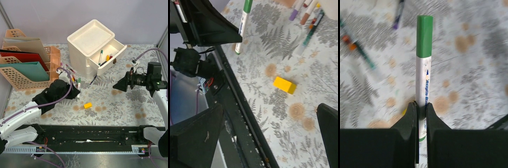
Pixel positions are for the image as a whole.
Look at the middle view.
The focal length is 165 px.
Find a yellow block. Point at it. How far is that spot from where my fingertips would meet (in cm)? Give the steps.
Where the fingertips would meet: pixel (270, 106), depth ~ 14.9 cm
Yellow block: pixel (284, 85), depth ~ 39.3 cm
Ahead = object depth - fingertip depth = 39.3 - 14.9 = 24.4 cm
Right of the fingertips ~ 3.4 cm
Down from the fingertips ~ -2.1 cm
Straight-line distance = sqrt(ahead**2 + right**2 + down**2) = sqrt(24.4**2 + 3.4**2 + (-2.1)**2) = 24.7 cm
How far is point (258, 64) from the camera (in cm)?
50.4
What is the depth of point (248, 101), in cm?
48.8
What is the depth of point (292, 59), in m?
0.432
